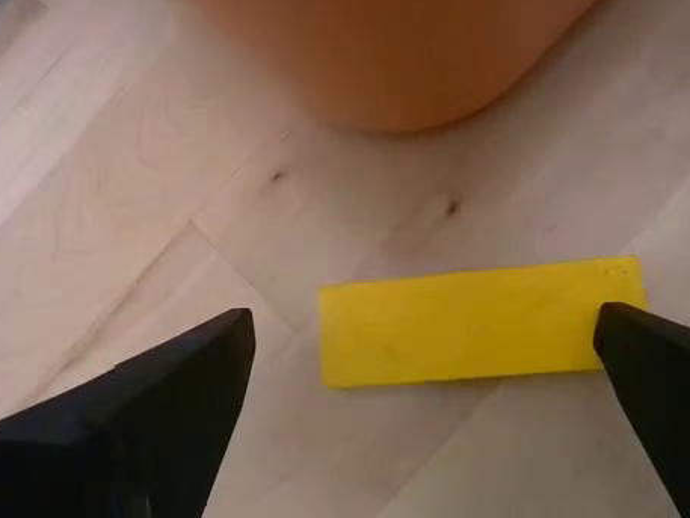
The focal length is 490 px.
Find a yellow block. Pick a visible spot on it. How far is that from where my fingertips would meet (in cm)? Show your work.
Where the fingertips would meet: pixel (425, 336), depth ≈ 11.0 cm
Yellow block: pixel (502, 322), depth ≈ 11.5 cm
Ahead = object depth - fingertip depth = 11.5 - 11.0 = 0.5 cm
Right of the fingertips ≈ 1.9 cm
Down from the fingertips ≈ -0.2 cm
Distance = √(ahead² + right² + down²) = √(0.5² + 1.9² + (-0.2)²) = 2.0 cm
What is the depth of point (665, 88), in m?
0.125
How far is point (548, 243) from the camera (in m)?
0.124
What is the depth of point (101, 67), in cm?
14.9
